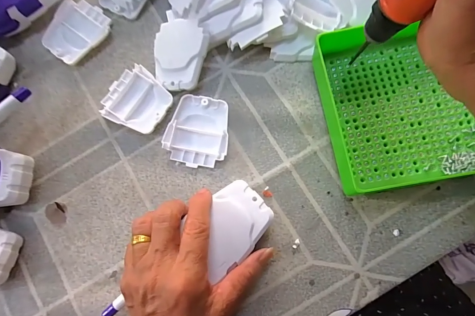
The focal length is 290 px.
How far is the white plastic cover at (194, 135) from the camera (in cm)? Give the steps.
Edges: (194, 95), (194, 168)
Physical span ≈ 7.1 cm
Apparent span = 168 − 95 = 73 px
Depth = focal length × physical span / apparent span = 290 × 7.1 / 73 = 28.2 cm
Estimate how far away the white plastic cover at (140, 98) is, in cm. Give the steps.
Edges: (147, 70), (108, 120)
Physical span ≈ 6.3 cm
Apparent span = √((147 − 108)² + (120 − 70)²) = 63 px
Depth = focal length × physical span / apparent span = 290 × 6.3 / 63 = 29.0 cm
